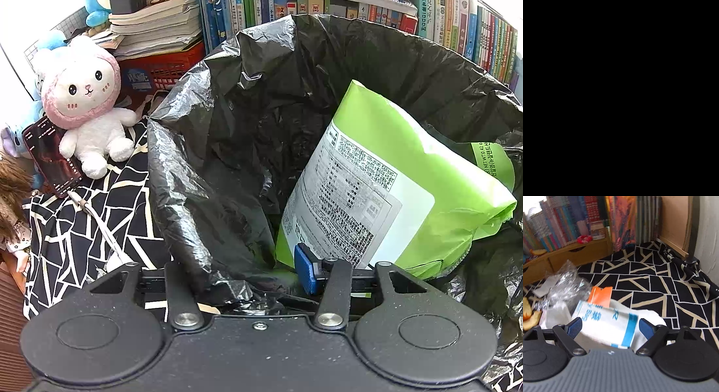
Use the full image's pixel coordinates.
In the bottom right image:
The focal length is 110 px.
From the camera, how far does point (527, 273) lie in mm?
316

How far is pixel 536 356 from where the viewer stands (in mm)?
40

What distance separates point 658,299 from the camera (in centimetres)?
25.1

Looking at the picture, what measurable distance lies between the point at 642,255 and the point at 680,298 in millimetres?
228

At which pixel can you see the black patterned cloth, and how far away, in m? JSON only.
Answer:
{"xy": [658, 289], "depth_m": 0.273}

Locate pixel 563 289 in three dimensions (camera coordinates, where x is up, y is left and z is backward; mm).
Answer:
(10, 133, -235)

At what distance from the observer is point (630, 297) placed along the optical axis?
0.26 meters

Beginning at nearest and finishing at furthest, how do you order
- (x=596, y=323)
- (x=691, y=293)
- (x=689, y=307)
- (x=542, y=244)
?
(x=596, y=323)
(x=689, y=307)
(x=691, y=293)
(x=542, y=244)

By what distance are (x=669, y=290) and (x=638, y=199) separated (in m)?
0.34

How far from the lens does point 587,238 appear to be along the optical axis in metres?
0.35

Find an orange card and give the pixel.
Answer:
[600, 295]

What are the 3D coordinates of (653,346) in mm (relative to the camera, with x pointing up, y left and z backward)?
(-33, -21, -63)

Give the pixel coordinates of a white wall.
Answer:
[715,241]

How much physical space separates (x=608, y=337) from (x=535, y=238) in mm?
447

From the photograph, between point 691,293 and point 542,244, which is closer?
point 691,293

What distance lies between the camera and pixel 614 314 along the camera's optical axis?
0.18 meters

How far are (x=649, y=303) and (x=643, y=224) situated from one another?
1.022 ft

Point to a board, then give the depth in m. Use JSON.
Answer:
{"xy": [674, 225], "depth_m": 0.298}

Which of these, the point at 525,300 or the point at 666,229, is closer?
the point at 525,300

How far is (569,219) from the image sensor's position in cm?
31.1

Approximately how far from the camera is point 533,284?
0.33 m
